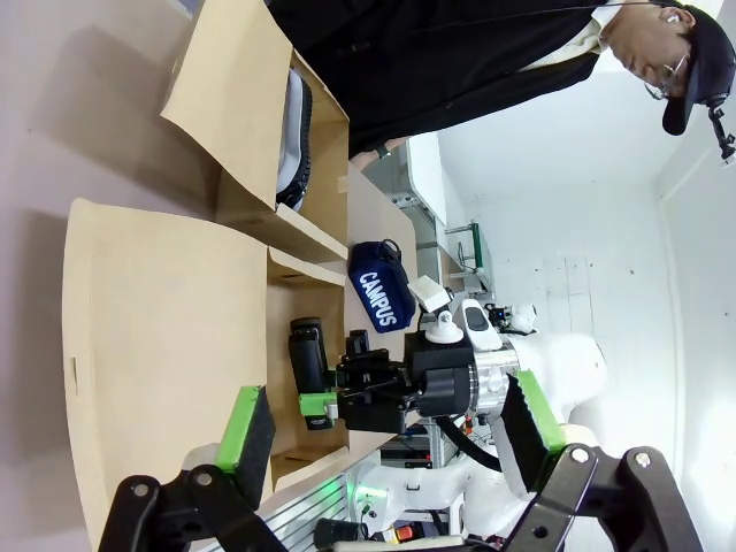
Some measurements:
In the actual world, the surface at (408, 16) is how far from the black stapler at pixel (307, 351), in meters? about 0.564 m
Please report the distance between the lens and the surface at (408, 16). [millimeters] about 602 mm
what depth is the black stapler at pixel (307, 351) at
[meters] about 0.427 m
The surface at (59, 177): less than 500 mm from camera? yes
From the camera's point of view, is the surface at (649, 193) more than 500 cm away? no
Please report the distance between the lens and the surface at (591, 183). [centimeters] about 338.8 cm
